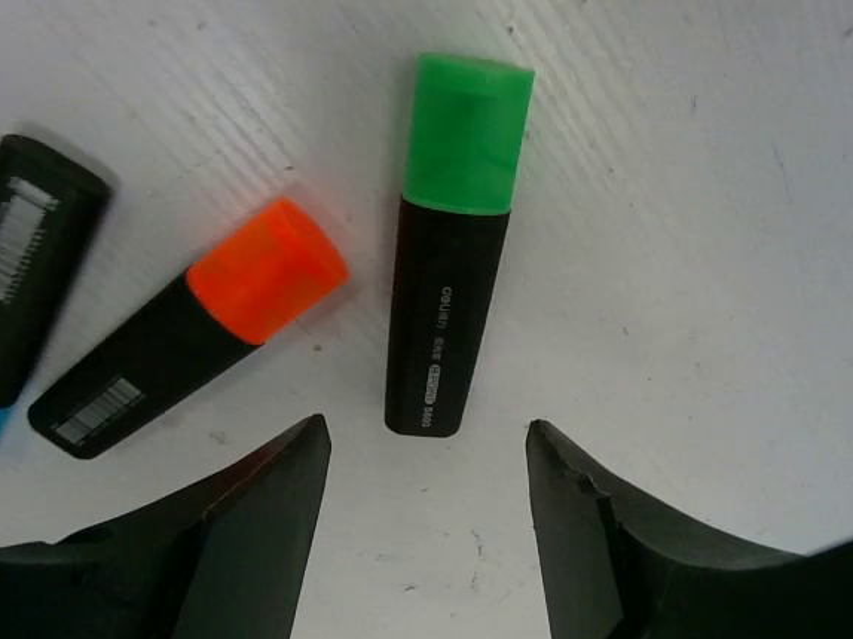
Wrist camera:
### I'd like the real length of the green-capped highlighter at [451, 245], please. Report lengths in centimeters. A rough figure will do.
10

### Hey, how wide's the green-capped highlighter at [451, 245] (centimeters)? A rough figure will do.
3

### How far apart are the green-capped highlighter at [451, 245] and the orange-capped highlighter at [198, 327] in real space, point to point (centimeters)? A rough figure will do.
7

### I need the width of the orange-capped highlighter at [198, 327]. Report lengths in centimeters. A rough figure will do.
3

